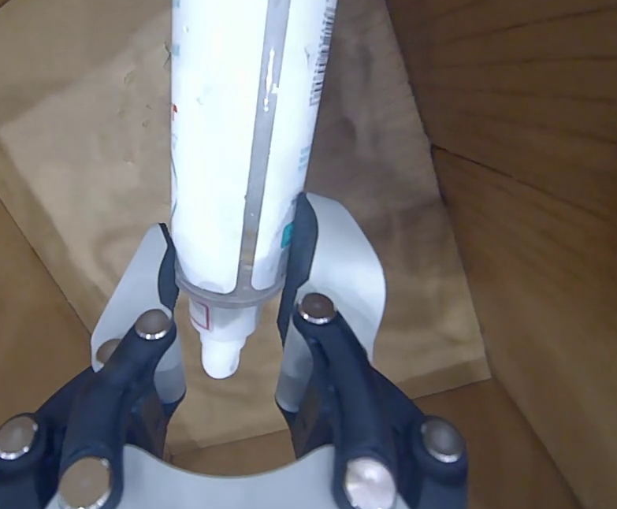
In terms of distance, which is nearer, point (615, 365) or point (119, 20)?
point (615, 365)

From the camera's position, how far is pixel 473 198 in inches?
6.33

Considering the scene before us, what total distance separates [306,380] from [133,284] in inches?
1.96

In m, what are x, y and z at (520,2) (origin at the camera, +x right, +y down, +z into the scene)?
(0.044, -0.051, 0.077)

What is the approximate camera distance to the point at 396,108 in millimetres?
175

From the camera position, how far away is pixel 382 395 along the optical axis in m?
0.079

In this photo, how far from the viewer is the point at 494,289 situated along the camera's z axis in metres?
0.182

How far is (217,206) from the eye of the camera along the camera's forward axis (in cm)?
9.8

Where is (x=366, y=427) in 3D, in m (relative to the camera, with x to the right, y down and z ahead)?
(0.009, 0.030, 0.070)

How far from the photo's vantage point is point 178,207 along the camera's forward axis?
103mm

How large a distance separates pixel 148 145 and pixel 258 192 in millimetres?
110

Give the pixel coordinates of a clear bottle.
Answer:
(249, 109)

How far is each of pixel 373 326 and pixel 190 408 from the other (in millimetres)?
200

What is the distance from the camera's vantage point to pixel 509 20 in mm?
83

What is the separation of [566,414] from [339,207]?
0.394 ft

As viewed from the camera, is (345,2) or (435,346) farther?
(435,346)

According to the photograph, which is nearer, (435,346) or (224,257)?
(224,257)

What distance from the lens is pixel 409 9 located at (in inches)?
5.20
